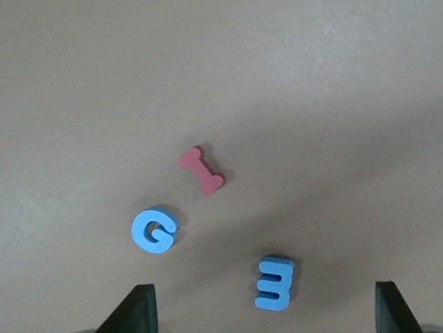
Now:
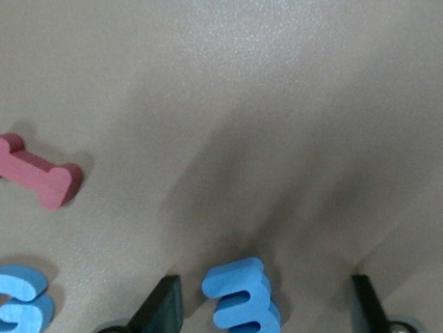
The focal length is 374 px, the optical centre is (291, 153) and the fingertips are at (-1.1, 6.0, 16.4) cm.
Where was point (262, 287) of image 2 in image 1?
[290, 277]
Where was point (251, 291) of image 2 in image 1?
[283, 277]
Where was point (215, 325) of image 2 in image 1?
[255, 286]
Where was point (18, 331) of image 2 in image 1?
[157, 245]
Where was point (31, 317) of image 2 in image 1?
[167, 241]
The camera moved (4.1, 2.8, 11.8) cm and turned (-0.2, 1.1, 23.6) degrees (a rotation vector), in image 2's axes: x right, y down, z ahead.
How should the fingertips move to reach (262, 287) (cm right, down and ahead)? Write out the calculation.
In image 1: (290, 277)
Lens distortion: small
Corrected for the turn = (290, 277) rotated by (0.2, -1.1, -23.6) degrees = (332, 267)
Shift in x = 332 - 262 = 70 px
Pixels from centre = 332 - 291 = 41 px
Depth = (focal length × move right - pixels from centre × move ahead) / shift = (374 × 4.1 - 41 × 11.8) / 70 = (1533.4 - 483.8) / 70 = 1049.6 / 70 = 15.0 cm
Right of the camera = (x - centre x) × depth / focal length = (262 - 291) × 15.0 / 374 = -1.2 cm
Down from the camera = (y - centre y) × depth / focal length = (287 - 153) × 15.0 / 374 = 5.4 cm
Offset = (right, down, depth) - fingertips = (-1.2, 5.4, 15.0) - (-1.1, 6.0, 16.4) = (-0.1, -0.6, -1.4) cm
Would the fingertips close on that exact spot? yes
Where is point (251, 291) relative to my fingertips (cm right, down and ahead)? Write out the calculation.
In image 1: (283, 277)
Lens distortion: small
Corrected for the turn = (283, 277) rotated by (0.2, -1.1, -23.6) degrees = (326, 270)
Shift in x = 326 - 251 = 75 px
Pixels from centre = 326 - 291 = 35 px
Depth = (focal length × move right - pixels from centre × move ahead) / shift = (374 × 4.1 - 35 × 11.8) / 75 = (1533.4 - 413) / 75 = 1120.4 / 75 = 14.9 cm
Right of the camera = (x - centre x) × depth / focal length = (251 - 291) × 14.9 / 374 = -1.6 cm
Down from the camera = (y - centre y) × depth / focal length = (291 - 153) × 14.9 / 374 = 5.5 cm
Offset = (right, down, depth) - fingertips = (-1.6, 5.5, 14.9) - (-1.1, 6.0, 16.4) = (-0.5, -0.5, -1.5) cm
Would the fingertips close on that exact spot? yes
